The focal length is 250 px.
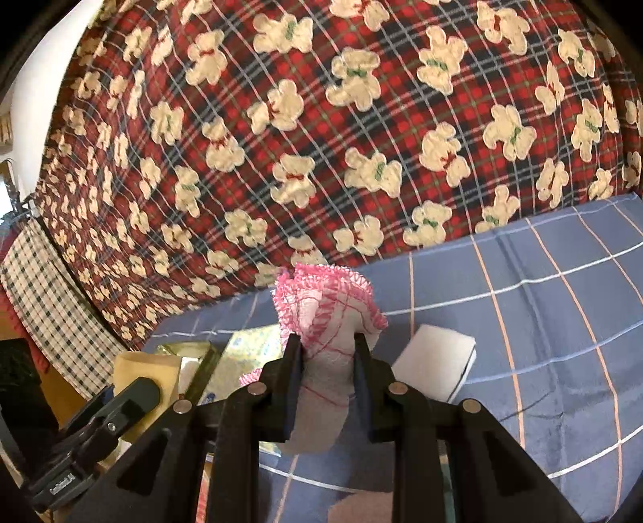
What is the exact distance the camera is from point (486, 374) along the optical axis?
0.506ft

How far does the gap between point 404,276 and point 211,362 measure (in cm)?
26.8

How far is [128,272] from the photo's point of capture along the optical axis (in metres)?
0.494

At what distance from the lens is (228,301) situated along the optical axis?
0.482 m

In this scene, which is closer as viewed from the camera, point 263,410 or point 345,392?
point 263,410

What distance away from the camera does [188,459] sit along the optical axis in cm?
4.7

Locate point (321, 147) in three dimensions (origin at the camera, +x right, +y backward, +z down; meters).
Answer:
(-0.004, -0.259, -0.150)

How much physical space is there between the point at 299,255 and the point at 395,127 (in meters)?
0.232

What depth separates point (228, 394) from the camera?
0.198 m

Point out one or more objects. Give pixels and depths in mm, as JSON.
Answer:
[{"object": "limp pink-edged cloth", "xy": [326, 318], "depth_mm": 108}, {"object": "white block", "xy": [438, 358], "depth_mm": 165}]

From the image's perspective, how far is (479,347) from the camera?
17.6 centimetres

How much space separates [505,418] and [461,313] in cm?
11.6

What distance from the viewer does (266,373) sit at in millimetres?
90

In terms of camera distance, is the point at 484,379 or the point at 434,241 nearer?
the point at 484,379

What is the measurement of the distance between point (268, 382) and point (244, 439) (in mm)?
31

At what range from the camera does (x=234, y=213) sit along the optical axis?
335 mm

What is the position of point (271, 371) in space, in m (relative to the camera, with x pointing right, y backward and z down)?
(-0.021, -0.091, 0.037)

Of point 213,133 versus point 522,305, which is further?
point 213,133
